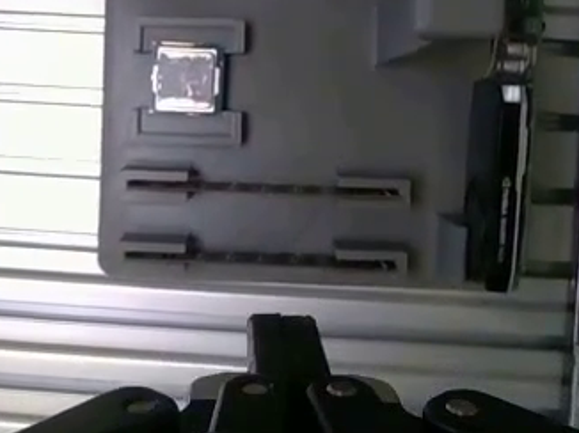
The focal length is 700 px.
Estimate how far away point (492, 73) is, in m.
0.315
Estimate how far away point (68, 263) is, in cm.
37.9
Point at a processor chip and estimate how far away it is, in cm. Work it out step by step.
Position in the image: (187, 70)
Endpoints: (151, 79), (219, 79)
Apparent size = 219 - 151 = 68 px
Real size ≈ 3.4 cm
Depth = focal length × real size / apparent size = 700 × 3.4 / 68 = 35.0 cm
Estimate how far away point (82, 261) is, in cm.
37.9
